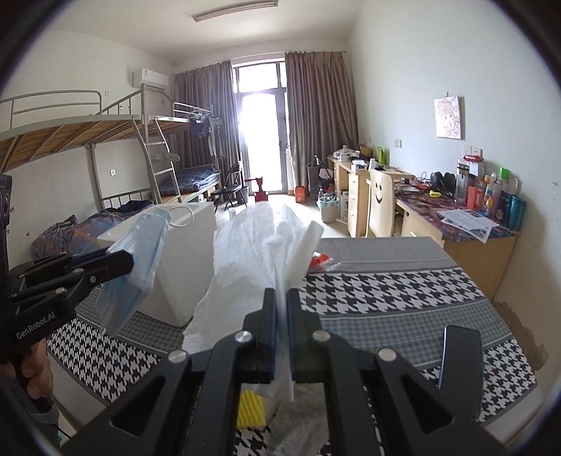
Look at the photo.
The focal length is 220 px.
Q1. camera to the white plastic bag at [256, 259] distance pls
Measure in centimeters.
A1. 12.7 centimeters

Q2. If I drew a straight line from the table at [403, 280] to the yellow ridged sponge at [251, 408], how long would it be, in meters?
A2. 0.365 meters

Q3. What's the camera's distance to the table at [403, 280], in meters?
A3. 0.382 meters

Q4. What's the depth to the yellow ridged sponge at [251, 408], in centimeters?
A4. 16.3 centimeters

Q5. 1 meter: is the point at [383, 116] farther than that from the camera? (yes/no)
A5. yes

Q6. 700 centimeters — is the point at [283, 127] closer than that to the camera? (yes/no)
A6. yes

